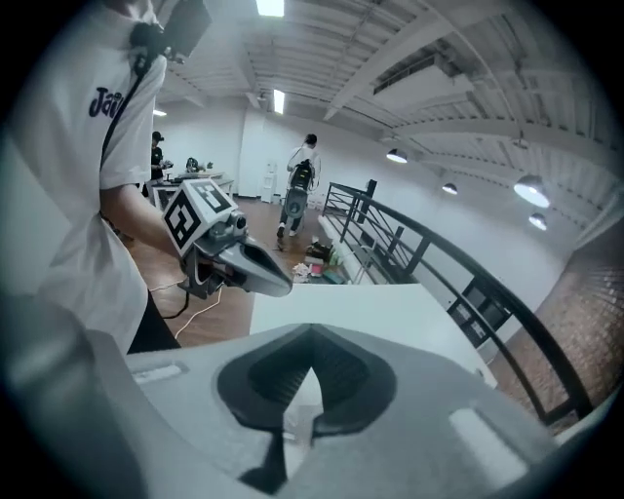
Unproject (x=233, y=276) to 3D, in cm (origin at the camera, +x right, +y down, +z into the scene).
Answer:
(-10.8, 3.4, 18.1)

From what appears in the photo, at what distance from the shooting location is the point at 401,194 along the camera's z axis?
16.154ft

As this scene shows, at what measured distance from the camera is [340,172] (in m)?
4.351

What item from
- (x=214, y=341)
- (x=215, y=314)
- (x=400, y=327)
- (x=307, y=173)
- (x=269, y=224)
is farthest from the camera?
(x=269, y=224)

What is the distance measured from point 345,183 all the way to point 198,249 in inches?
199.44

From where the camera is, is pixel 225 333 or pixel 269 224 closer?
pixel 225 333

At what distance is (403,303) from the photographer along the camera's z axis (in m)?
0.544

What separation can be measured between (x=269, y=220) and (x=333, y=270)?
6.086 ft

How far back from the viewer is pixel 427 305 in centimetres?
56.4

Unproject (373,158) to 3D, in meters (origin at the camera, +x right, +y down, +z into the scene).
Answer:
(1.956, -3.059, 4.207)

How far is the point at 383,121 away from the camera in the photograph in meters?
3.070

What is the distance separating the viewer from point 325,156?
406.0 centimetres

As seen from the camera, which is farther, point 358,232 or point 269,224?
point 358,232

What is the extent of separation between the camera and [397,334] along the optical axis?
0.407m

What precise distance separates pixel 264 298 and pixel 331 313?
215mm

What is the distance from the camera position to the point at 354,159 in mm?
4181

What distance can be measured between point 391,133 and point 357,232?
316.6cm
